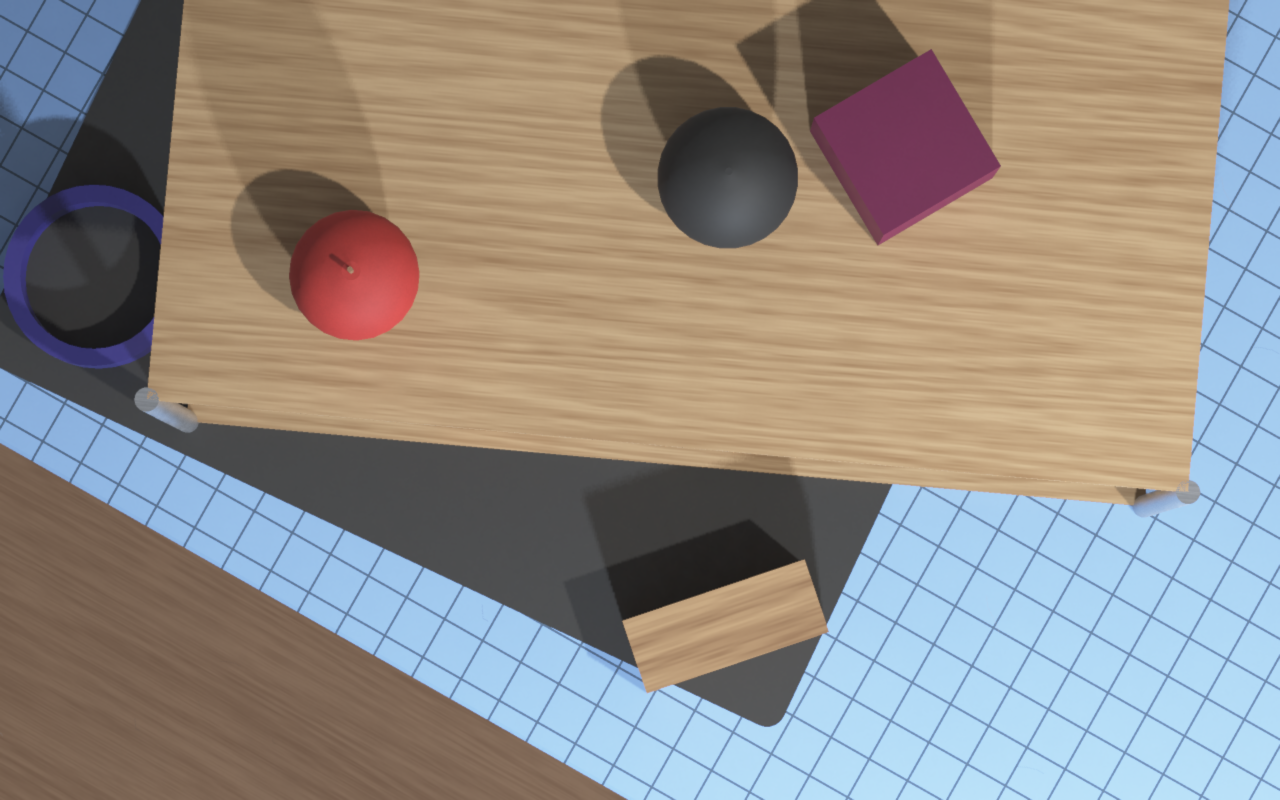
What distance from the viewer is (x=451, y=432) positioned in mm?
2781

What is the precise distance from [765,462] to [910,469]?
0.075 m

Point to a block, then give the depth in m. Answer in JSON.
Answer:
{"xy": [904, 147], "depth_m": 2.501}

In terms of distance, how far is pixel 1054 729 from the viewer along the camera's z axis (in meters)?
2.780

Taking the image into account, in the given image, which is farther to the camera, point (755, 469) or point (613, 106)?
point (755, 469)

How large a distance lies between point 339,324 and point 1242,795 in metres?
0.576

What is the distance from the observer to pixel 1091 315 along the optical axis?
8.401ft

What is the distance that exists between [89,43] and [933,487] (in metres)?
0.496

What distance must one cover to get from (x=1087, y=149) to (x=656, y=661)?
0.362m

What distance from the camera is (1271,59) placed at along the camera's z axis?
279.8 cm

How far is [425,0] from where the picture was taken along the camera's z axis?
8.426 ft

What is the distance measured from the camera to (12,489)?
3.507 meters

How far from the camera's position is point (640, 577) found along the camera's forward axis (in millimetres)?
2784

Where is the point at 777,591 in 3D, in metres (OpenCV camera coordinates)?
(0.070, 0.097, 2.726)

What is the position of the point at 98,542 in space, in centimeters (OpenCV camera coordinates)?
(-35.3, 9.3, 350.5)

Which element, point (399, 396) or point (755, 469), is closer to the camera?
point (399, 396)

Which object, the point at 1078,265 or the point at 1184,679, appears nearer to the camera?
the point at 1078,265

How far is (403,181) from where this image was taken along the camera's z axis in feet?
8.412
